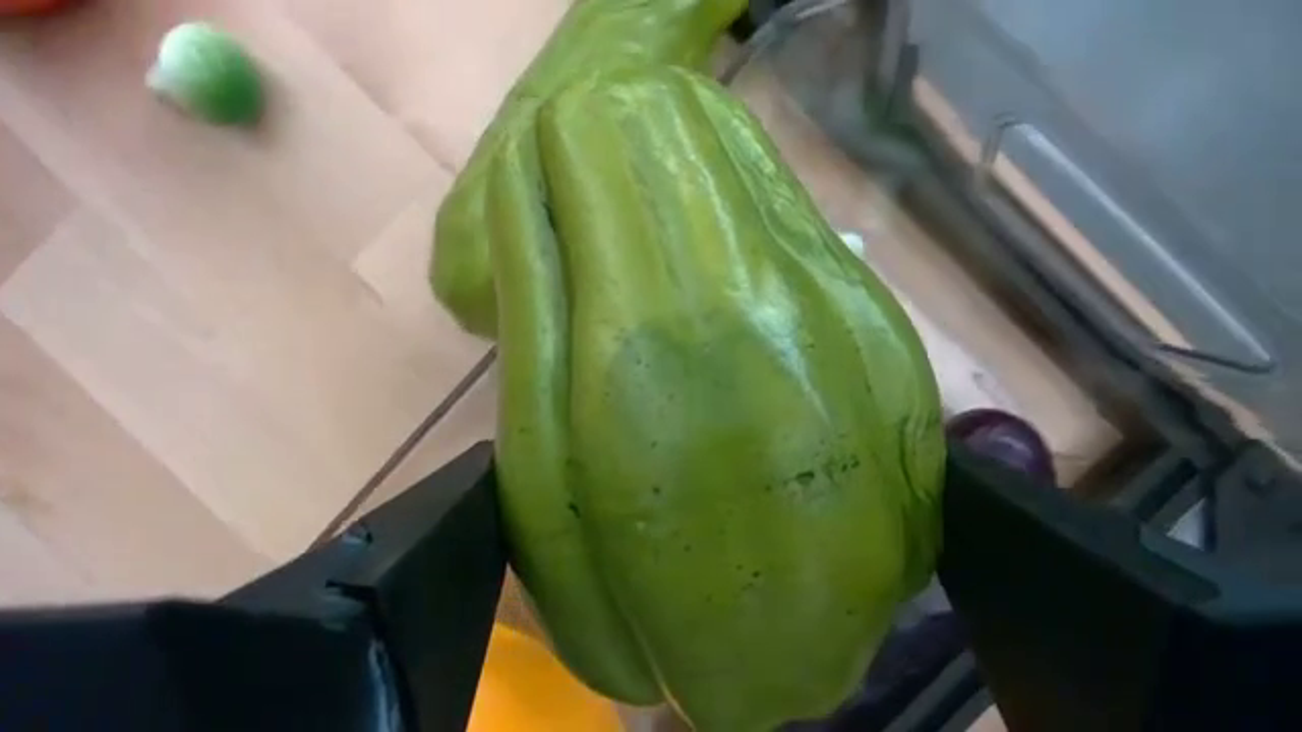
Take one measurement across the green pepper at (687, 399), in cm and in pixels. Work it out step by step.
Physical span ≈ 6.2 cm
Edge pixels: (501, 410), (933, 386)
Span in the image = sqrt((933 - 501)^2 + (410 - 386)^2) = 433 px
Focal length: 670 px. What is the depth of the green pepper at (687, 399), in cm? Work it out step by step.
Depth = focal length * physical span / span in the image = 670 * 6.2 / 433 = 9.6 cm
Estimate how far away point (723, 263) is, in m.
0.091
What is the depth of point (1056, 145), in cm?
22.6
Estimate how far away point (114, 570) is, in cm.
22.9
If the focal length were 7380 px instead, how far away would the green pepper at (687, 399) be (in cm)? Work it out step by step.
Depth = focal length * physical span / span in the image = 7380 * 6.2 / 433 = 105.7 cm
